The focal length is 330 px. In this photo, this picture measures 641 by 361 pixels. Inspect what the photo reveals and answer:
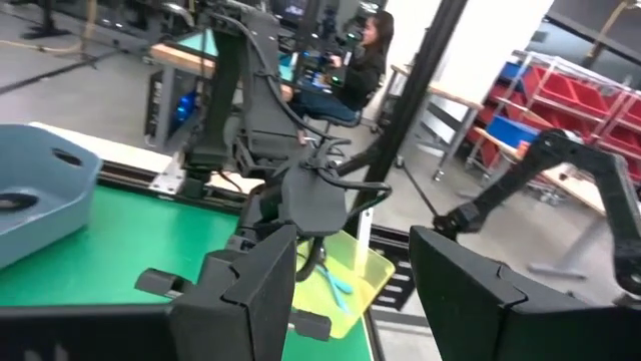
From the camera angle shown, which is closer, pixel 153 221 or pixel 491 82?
pixel 153 221

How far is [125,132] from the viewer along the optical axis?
2.354 m

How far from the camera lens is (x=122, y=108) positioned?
2651 millimetres

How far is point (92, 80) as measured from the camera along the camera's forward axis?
291.6 centimetres

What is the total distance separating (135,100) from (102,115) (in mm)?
463

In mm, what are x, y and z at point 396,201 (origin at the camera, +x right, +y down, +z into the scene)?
(668, 161, 3005)

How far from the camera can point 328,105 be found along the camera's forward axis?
2192 mm

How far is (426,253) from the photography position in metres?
0.091

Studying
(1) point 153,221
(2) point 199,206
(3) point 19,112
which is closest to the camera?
(1) point 153,221

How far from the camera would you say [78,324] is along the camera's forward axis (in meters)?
0.036

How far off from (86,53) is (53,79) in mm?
873

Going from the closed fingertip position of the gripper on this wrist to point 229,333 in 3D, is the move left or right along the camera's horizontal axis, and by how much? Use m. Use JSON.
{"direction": "left", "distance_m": 0.025}

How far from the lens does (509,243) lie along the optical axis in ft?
9.978

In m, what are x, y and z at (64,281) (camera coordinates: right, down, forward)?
(-0.358, 0.135, 0.442)

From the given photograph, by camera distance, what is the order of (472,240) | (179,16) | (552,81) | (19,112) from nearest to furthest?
1. (19,112)
2. (472,240)
3. (179,16)
4. (552,81)

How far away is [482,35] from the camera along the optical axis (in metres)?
3.769

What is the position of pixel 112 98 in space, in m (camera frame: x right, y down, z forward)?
(-1.804, -0.724, 2.743)

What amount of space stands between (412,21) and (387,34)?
2.679 metres

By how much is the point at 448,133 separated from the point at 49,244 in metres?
3.919

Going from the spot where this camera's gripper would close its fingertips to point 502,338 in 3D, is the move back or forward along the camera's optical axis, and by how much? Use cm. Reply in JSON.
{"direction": "back", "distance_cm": 5.0}

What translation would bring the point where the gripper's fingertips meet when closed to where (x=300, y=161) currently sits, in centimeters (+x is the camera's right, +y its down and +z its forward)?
(-3.0, -3.8, 17.4)

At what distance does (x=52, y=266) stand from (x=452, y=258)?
57.0 cm

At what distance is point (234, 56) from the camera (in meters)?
0.495

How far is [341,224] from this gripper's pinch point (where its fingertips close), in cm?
18.3

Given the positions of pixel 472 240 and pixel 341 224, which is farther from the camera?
pixel 472 240

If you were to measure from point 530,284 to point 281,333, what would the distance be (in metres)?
0.060
